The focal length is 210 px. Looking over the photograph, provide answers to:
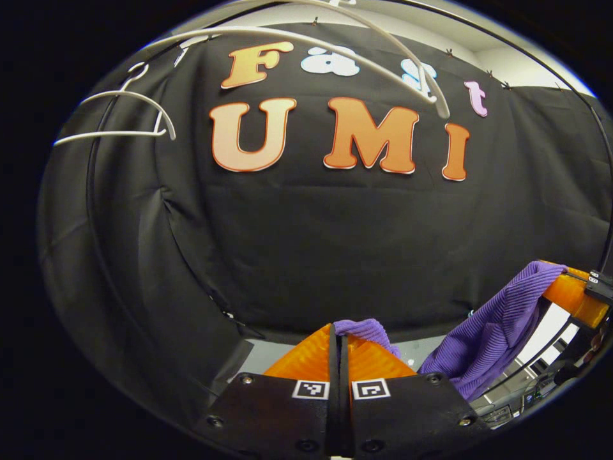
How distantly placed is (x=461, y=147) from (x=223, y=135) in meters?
0.859

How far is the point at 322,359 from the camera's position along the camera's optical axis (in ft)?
0.300

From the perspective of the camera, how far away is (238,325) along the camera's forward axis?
0.965 meters

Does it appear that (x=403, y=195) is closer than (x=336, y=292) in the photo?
Yes

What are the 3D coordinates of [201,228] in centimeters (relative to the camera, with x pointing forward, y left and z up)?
(76.3, 43.6, 0.8)

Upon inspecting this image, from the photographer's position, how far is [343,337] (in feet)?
0.370

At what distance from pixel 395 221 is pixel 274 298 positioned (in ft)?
2.108

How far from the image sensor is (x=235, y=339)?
915 millimetres

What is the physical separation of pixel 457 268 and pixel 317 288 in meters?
0.609

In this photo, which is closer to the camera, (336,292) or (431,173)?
(431,173)

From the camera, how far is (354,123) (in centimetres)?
60.1

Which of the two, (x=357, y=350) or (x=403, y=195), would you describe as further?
(x=403, y=195)

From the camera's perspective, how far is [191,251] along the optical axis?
0.744 m

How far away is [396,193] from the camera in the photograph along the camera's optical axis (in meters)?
0.657

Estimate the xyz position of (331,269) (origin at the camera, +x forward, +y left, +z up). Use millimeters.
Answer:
(795, -98, -181)

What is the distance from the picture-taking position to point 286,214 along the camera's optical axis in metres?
0.731

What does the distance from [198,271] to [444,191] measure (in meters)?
1.035
